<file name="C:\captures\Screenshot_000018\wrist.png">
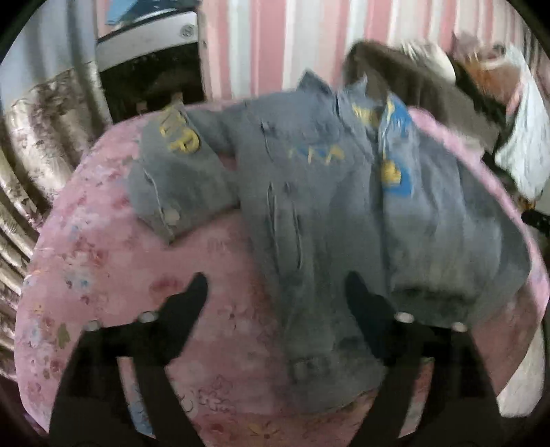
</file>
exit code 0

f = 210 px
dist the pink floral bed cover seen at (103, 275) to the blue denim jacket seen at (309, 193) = 24.9 cm
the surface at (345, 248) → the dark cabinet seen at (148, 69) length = 71.1 cm
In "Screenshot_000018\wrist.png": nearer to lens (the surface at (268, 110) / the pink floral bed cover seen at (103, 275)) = The pink floral bed cover seen at (103, 275)
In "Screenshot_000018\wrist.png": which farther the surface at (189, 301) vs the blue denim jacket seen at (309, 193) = The blue denim jacket seen at (309, 193)
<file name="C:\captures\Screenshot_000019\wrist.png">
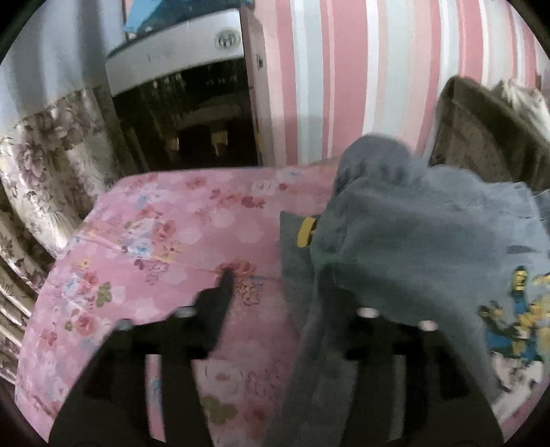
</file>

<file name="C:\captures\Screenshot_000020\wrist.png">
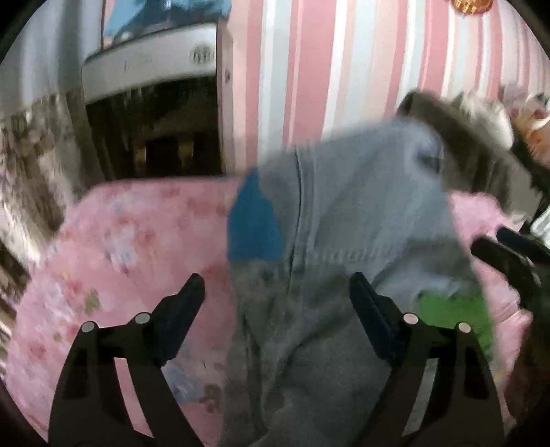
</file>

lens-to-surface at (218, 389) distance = 12.0 cm
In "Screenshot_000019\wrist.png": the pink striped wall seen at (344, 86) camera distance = 57.5 cm
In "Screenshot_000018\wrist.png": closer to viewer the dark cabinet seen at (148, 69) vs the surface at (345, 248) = The surface at (345, 248)
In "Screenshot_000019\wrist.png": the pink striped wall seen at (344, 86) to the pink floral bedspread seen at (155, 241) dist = 69.3 cm
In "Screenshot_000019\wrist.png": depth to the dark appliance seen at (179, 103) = 37.7 cm
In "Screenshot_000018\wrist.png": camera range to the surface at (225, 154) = 29.5 cm
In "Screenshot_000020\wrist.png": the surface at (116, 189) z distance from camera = 30.4 cm
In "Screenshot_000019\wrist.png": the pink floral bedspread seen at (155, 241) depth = 21.7 cm
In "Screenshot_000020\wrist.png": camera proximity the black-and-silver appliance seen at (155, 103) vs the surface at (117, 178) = The black-and-silver appliance seen at (155, 103)
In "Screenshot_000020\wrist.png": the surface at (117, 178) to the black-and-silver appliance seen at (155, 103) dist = 25.5 cm
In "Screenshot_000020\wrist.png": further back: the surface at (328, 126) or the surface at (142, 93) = The surface at (328, 126)
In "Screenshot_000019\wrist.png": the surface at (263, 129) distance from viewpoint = 49.8 cm
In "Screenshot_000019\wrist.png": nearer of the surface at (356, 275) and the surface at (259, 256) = The surface at (356, 275)
